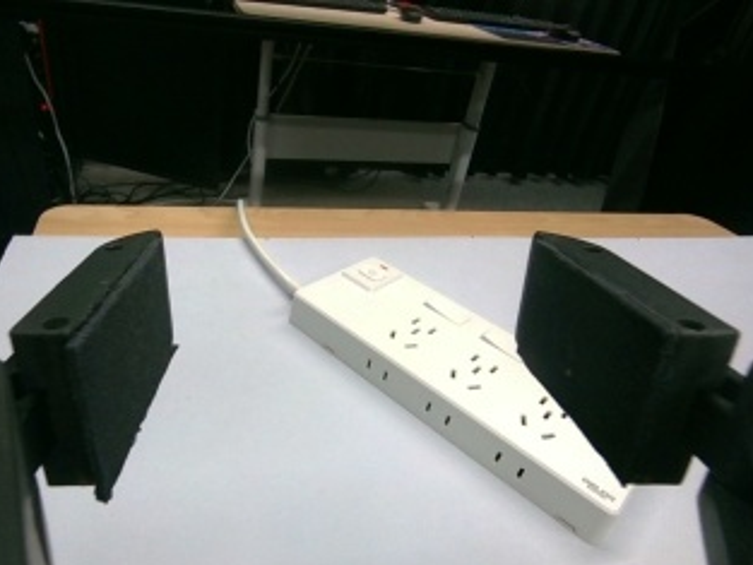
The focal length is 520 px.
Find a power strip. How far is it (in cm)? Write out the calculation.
Location: (431, 354)
Edges: (328, 276), (627, 496)
Apparent span = √((627 − 328)² + (496 − 276)²) = 371 px
Real span ≈ 21.3 cm
Distance from the camera = focal length × real span ÷ apparent span = 520 × 21.3 ÷ 371 = 29.9 cm
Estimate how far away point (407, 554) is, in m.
0.232
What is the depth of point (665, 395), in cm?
7.8
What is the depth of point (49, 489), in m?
0.235
